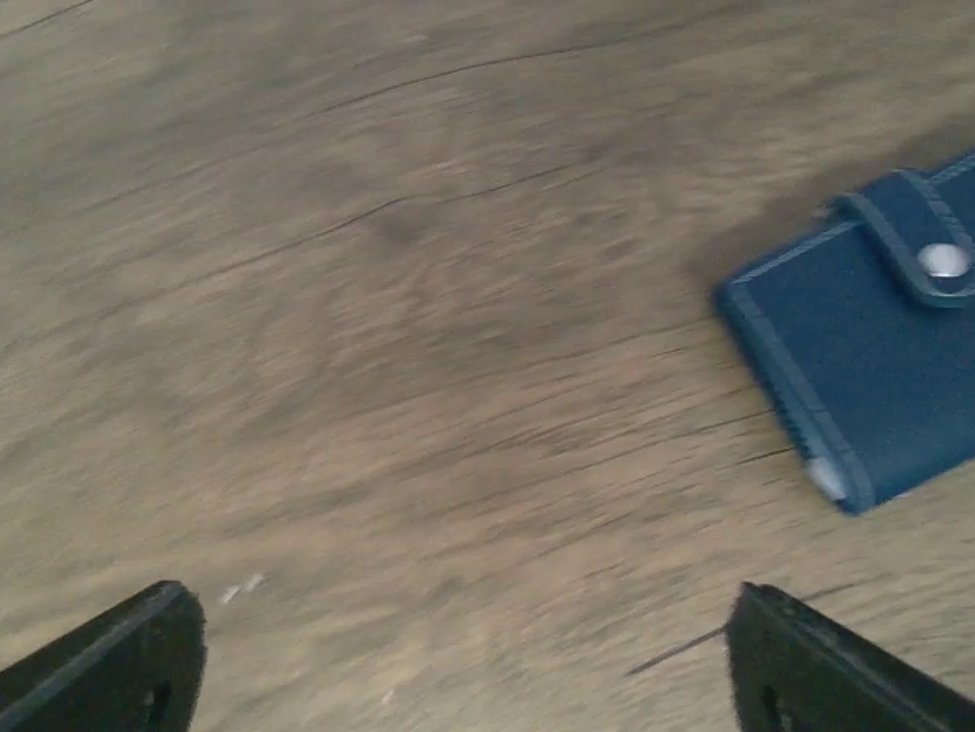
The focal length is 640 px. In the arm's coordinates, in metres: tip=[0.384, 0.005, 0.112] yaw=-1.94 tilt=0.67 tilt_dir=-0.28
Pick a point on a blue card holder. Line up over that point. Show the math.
Blue card holder: at (855, 323)
Where the gripper would land: (486, 583)
Error right in the picture ≈ 0.101 m
Error up in the picture ≈ 0.070 m
Picture right, in the arm's axes = (cos(yaw), sin(yaw)) = (cos(-1.94), sin(-1.94)) = (-0.361, -0.933)
Picture up, in the arm's axes = (-sin(yaw), cos(yaw)) = (0.933, -0.361)
Move = error right × picture right + error up × picture up = 0.101 × (-0.361, -0.933) + 0.070 × (0.933, -0.361) = (0.029, -0.120) m
Target = tip + move = (0.384, 0.005) + (0.029, -0.120) = (0.413, -0.115) m
Distance to move = √(0.029² + (-0.120)²) = 0.123 m
Lined up before moving (within 0.02 m)? 0.123 ≥ 0.02, so no
